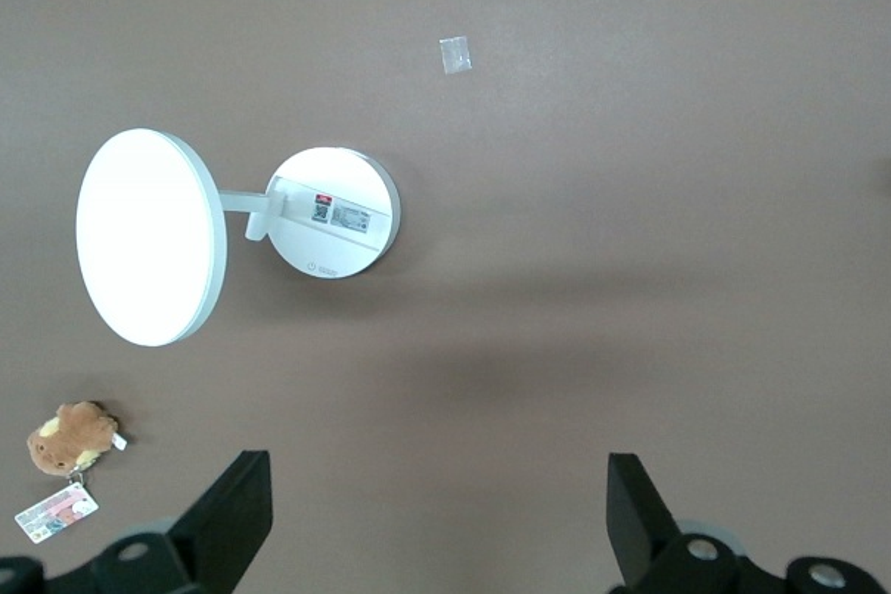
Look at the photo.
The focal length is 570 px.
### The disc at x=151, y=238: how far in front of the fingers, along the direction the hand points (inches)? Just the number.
5.6

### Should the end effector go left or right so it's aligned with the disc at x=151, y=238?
left

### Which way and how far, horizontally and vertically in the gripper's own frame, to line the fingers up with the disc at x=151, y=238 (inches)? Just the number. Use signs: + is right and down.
[-6.4, -2.2]

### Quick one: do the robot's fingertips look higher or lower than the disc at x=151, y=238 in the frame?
lower

